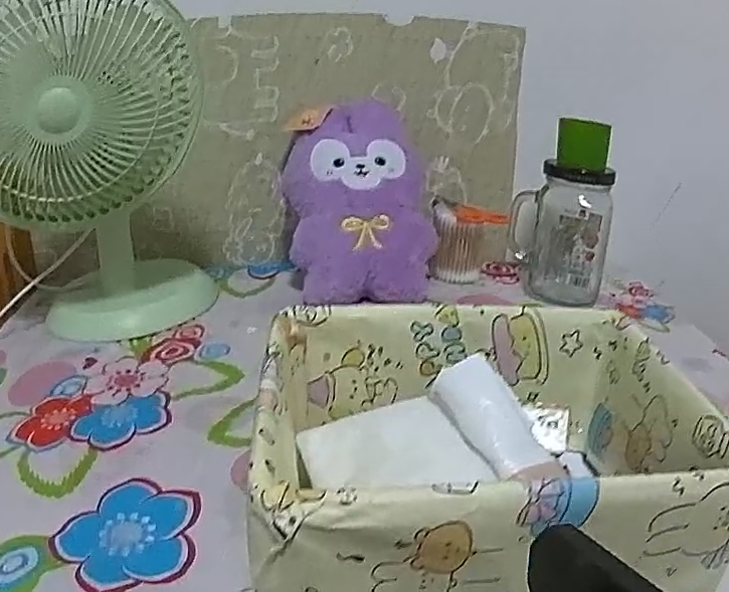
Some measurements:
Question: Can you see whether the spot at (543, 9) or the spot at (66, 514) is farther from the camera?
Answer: The spot at (543, 9)

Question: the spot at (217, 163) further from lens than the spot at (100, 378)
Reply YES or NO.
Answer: YES

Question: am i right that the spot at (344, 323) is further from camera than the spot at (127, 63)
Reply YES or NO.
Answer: NO

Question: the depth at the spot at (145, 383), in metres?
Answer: 0.444 m

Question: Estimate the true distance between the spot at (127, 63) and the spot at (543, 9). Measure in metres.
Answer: 0.451 m

